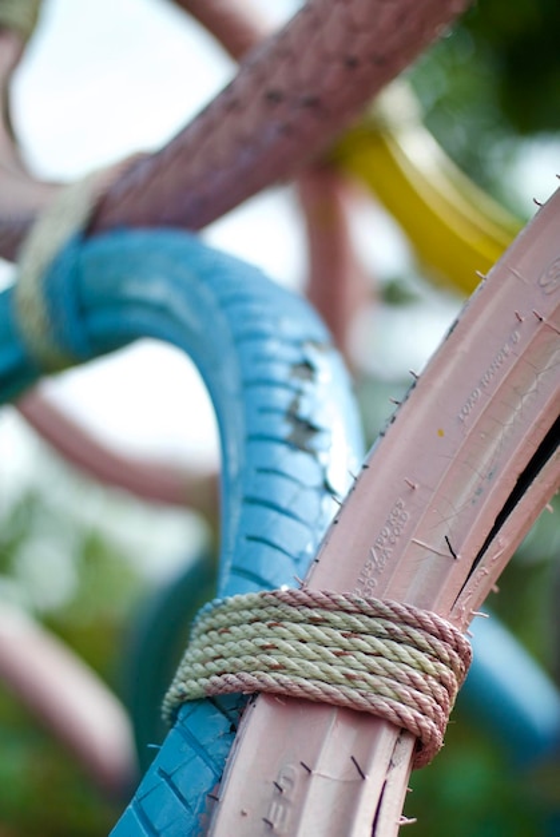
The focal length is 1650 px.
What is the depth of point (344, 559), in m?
0.590
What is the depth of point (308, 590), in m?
0.579
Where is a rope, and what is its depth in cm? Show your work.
Position in the image: (329, 657)
Edge pixels: (190, 641), (465, 673)
Span in the image = sqrt((465 - 190)**2 + (673 - 641)**2) = 277 px
Actual span ~ 9.5 cm
Depth = focal length * actual span / span in the image = 1650 * 9.5 / 277 = 56.6 cm
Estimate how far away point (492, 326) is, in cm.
60.4
